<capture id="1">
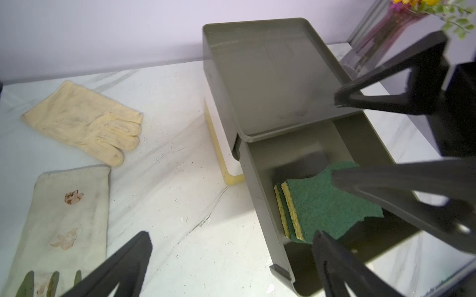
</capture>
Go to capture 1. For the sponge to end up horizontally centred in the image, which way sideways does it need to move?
Left.
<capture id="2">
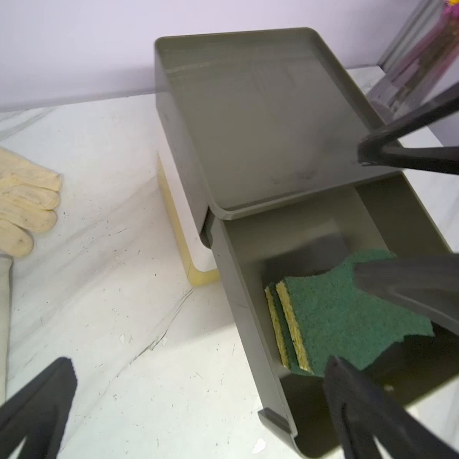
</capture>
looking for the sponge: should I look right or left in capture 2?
Right.
